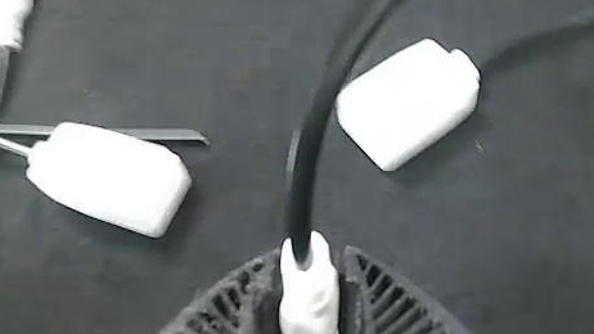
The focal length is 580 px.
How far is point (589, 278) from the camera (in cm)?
20.3
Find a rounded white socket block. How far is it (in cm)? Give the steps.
Position in the image: (408, 104)
Opposite edges: (353, 139), (470, 58)
Size in the image = √((470 − 353)² + (139 − 58)²) = 142 px
Physical size ≈ 5.6 cm
Depth = focal length × physical size ÷ size in the image = 580 × 5.6 ÷ 142 = 22.9 cm
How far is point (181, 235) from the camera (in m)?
0.222
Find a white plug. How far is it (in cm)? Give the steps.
Position in the image: (310, 332)
Opposite edges: (279, 308), (338, 308)
Size in the image = 338 − 279 = 59 px
Physical size ≈ 1.2 cm
Depth = focal length × physical size ÷ size in the image = 580 × 1.2 ÷ 59 = 11.8 cm
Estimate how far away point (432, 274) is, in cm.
20.8
